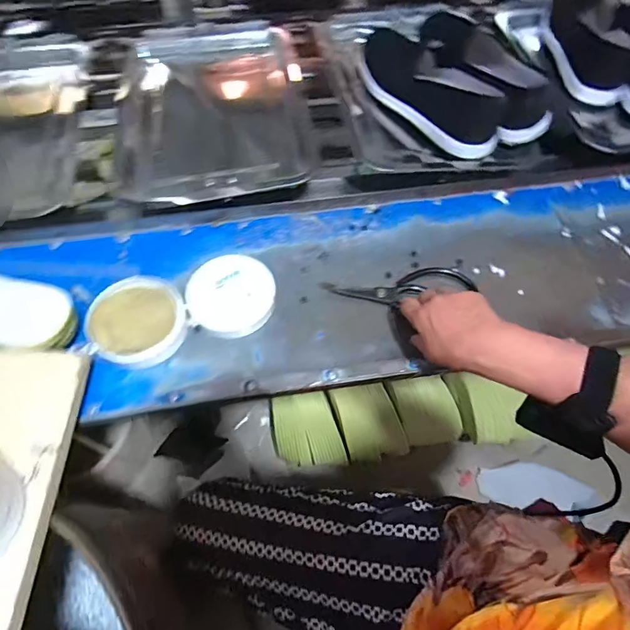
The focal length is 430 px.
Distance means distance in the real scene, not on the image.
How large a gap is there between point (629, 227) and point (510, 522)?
0.464 meters

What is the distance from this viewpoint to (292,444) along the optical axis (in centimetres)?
94.9

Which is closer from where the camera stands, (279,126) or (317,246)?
(317,246)

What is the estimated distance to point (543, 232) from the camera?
0.582 metres

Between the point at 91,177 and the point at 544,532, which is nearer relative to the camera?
the point at 544,532

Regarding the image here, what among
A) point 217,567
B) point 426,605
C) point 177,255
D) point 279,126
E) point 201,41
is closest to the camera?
point 426,605

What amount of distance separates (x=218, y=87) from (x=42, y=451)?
620 millimetres

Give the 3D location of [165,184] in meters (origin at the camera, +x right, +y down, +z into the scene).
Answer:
(-0.198, -0.173, 0.567)

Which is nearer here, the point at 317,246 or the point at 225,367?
the point at 225,367

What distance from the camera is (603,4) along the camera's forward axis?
2.224ft

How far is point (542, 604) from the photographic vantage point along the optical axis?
0.226 meters

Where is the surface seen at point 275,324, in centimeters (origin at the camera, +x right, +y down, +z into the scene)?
(-4.8, 1.2, 51.5)

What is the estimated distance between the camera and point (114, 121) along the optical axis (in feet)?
1.968

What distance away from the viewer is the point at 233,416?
40.31 inches

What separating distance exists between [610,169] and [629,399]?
49.6 cm

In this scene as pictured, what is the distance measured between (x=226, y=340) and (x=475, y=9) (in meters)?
0.739

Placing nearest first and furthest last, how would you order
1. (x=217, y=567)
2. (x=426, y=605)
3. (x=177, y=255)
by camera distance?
(x=426, y=605) → (x=217, y=567) → (x=177, y=255)

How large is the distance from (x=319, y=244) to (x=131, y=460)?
709 mm

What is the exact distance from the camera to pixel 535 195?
2.007 ft

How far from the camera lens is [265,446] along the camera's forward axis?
1.024m

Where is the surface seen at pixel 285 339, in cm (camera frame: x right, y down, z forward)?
(-3.5, 2.8, 50.2)

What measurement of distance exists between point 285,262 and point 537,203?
36.8 cm

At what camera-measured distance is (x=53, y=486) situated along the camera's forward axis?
0.390 metres
